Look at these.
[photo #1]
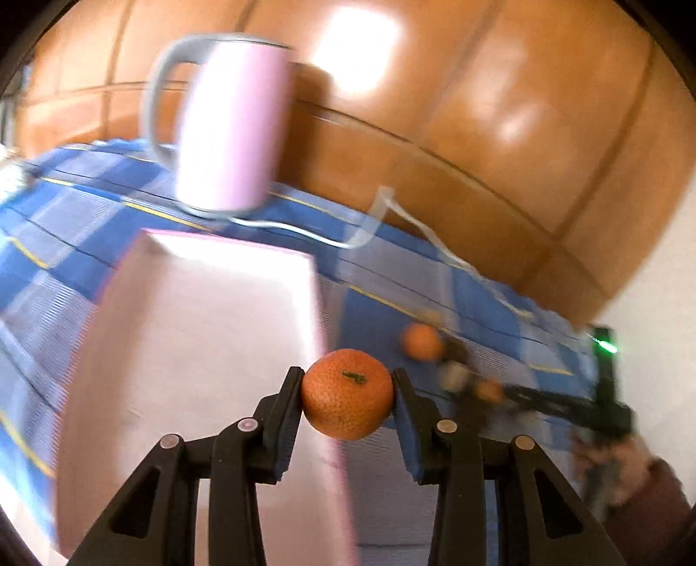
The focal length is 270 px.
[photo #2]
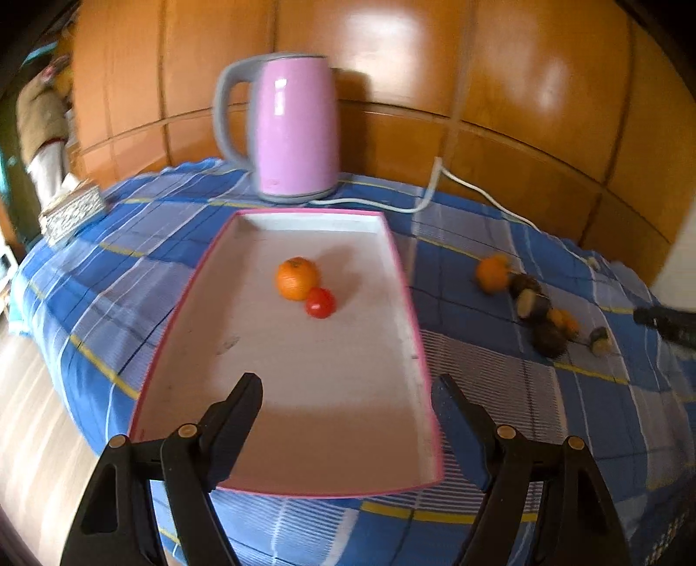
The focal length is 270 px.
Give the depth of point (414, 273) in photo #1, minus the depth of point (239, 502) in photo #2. 11 inches
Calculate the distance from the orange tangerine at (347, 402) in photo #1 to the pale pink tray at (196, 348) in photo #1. 6 inches
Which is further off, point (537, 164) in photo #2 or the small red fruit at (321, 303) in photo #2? Point (537, 164) in photo #2
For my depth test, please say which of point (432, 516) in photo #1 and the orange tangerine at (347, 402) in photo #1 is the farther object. Point (432, 516) in photo #1
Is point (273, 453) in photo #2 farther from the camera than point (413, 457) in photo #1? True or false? True
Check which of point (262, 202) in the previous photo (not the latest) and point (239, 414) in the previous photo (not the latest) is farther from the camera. Point (262, 202) in the previous photo (not the latest)
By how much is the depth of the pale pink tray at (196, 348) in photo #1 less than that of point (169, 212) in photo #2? 8 inches
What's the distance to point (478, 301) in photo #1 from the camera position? 17 inches
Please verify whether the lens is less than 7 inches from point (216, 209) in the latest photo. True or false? False
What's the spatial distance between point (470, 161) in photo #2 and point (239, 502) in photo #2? 24 inches
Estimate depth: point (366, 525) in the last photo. 5 inches
